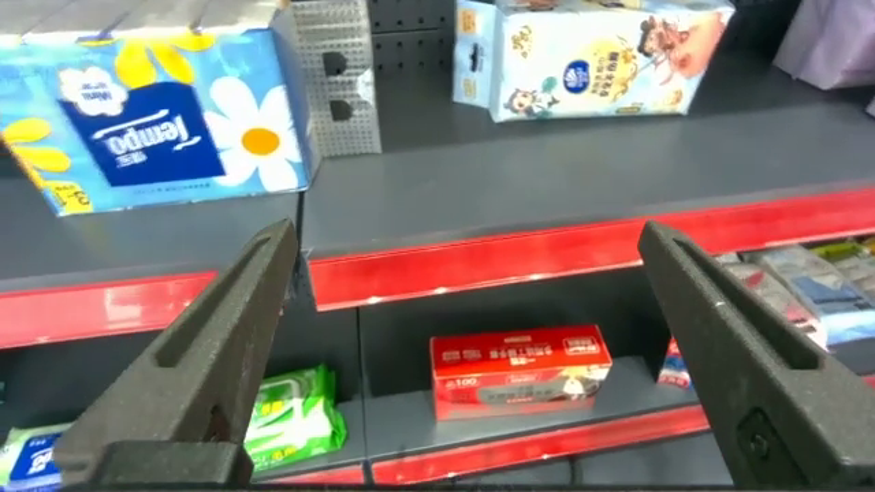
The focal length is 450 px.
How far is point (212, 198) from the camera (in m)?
0.379
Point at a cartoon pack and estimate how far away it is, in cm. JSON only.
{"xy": [594, 58], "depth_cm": 41.3}
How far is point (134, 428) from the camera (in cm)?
6.7
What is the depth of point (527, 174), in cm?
39.6
